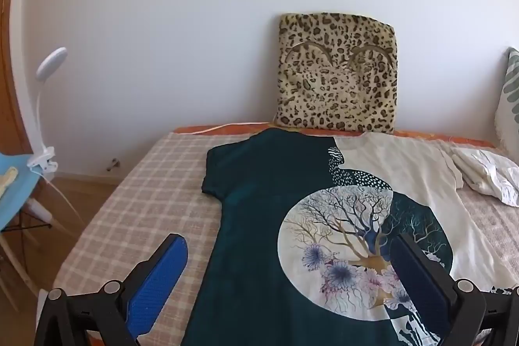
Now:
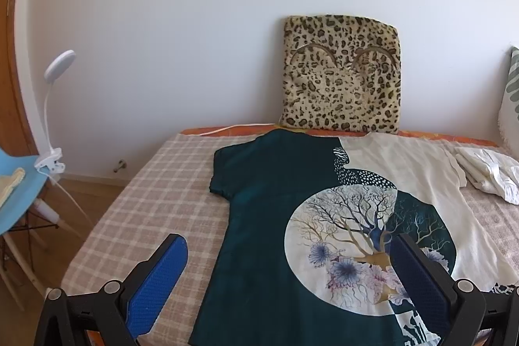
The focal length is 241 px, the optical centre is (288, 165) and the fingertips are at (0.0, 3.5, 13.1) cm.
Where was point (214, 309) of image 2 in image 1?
[206, 313]
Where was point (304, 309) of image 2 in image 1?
[296, 314]
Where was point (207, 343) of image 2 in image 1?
out of view
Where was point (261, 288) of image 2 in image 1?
[253, 291]
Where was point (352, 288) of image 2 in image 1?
[347, 292]
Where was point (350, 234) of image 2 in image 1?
[345, 237]
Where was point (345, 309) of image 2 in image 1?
[340, 314]
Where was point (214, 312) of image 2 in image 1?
[206, 316]
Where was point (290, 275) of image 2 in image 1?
[282, 279]
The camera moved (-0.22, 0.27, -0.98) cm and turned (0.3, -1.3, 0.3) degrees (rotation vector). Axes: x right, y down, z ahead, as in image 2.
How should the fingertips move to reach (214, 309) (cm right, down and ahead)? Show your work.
Same point in image 1: (206, 313)
Lens distortion: too large to triangulate
Depth by eye ≈ 25.3 cm
Right of the camera ≈ -9.3 cm
Down from the camera ≈ 18.1 cm
Offset = (right, down, depth) - fingertips = (-9.3, 18.1, 25.3) - (0.0, 3.5, 13.1) = (-9.3, 14.6, 12.2) cm
Is that point where the fingertips would close? no
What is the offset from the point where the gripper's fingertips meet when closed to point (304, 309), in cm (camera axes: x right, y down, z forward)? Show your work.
Same point in image 1: (296, 314)
Lens distortion: too large to triangulate
Depth by eye ≈ 25.8 cm
Right of the camera ≈ 1.9 cm
Down from the camera ≈ 17.7 cm
Offset = (right, down, depth) - fingertips = (1.9, 17.7, 25.8) - (0.0, 3.5, 13.1) = (1.9, 14.2, 12.7) cm
Is that point where the fingertips would close? no
